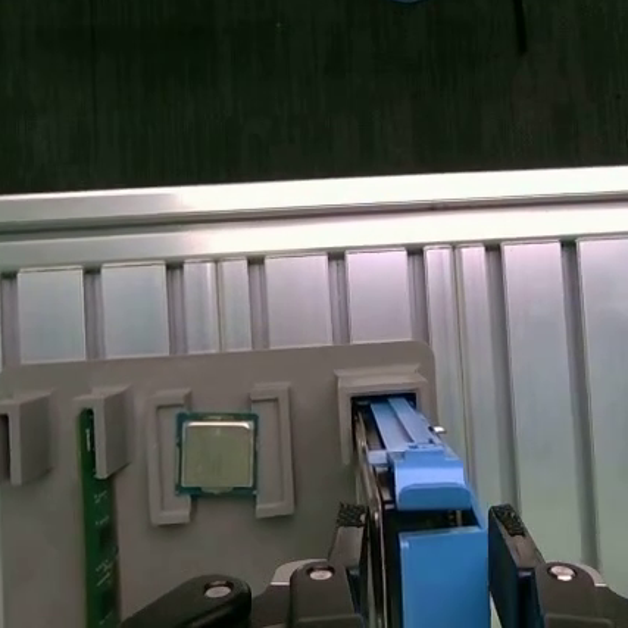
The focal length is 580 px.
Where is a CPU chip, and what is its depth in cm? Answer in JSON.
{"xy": [215, 453], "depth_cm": 26.3}
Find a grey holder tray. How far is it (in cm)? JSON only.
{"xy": [55, 568], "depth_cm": 26.7}
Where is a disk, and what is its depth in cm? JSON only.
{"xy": [414, 489], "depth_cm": 14.0}
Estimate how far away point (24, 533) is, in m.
0.267
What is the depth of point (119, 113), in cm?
109.7
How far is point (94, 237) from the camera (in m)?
0.285
